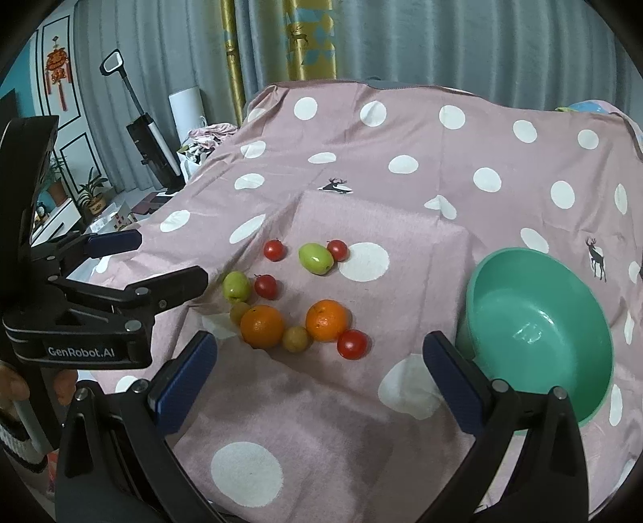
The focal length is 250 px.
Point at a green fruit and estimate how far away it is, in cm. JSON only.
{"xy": [316, 258], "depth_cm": 30.1}
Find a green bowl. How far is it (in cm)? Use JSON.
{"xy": [517, 287], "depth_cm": 23.1}
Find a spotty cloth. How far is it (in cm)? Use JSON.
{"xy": [427, 180], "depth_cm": 46.0}
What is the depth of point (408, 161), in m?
0.506
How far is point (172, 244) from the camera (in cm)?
38.1
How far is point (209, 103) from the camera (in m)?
1.002
